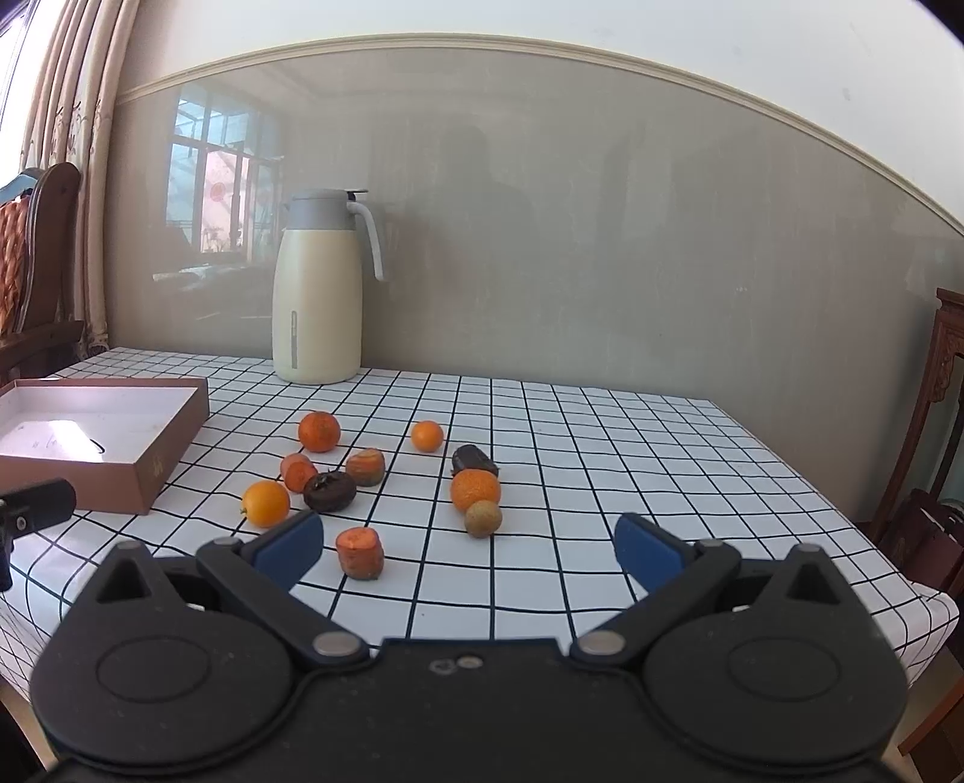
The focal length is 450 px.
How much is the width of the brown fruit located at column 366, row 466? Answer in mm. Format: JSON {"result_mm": 35}
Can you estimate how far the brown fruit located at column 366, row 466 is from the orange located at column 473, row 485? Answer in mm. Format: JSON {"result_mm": 94}
